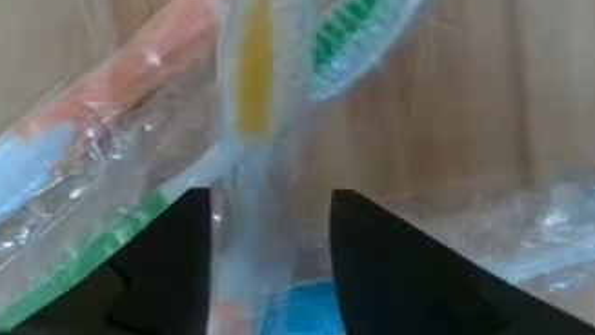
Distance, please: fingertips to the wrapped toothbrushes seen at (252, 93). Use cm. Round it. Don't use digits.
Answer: Two centimetres
